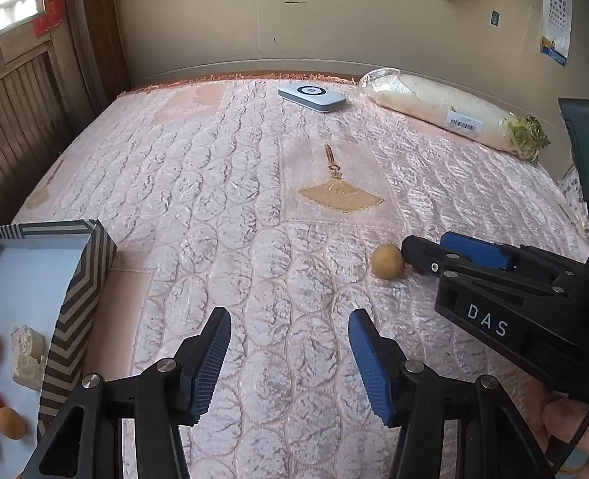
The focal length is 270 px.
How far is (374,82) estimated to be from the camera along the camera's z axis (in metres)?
0.338

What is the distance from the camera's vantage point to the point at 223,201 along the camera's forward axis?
225mm

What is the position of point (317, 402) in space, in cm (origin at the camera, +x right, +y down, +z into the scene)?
(1.4, 9.1, 13.0)

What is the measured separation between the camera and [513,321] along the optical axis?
0.070 meters

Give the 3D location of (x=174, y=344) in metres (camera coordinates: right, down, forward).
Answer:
(-0.075, 0.065, 0.146)

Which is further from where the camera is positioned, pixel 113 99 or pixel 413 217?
pixel 113 99

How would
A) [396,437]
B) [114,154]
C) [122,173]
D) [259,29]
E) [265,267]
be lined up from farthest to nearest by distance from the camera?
[259,29], [114,154], [122,173], [265,267], [396,437]

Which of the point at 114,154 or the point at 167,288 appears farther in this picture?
the point at 114,154

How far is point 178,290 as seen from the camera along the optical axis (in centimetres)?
17.0

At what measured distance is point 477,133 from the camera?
0.309 metres

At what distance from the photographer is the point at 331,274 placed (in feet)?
0.607

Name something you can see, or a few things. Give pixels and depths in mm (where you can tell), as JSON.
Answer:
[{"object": "tan fruit", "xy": [10, 422]}, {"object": "striped box", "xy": [78, 280], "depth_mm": 133}]

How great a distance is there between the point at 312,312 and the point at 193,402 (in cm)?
10.9

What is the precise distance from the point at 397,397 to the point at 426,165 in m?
0.278

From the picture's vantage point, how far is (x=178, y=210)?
21.6 centimetres

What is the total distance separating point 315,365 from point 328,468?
6.4 cm

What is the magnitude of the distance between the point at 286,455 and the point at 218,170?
0.797 ft

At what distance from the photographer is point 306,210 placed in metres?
0.221
